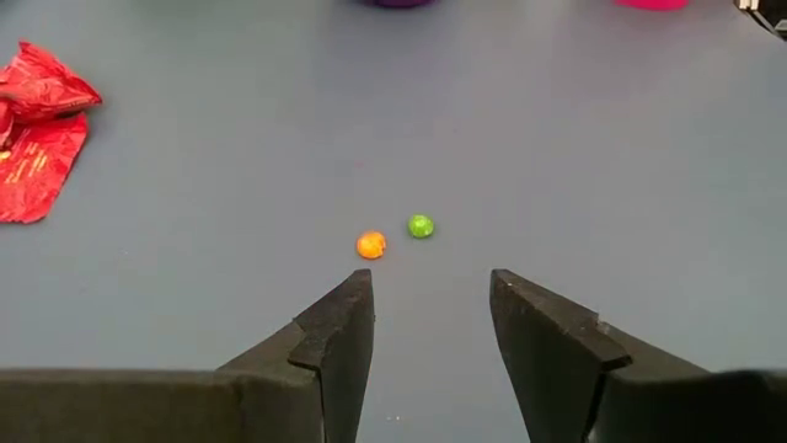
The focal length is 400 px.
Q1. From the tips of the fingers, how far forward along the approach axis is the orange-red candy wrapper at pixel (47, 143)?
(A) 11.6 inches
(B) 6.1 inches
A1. B

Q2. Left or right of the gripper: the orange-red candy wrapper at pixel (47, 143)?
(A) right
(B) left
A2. B

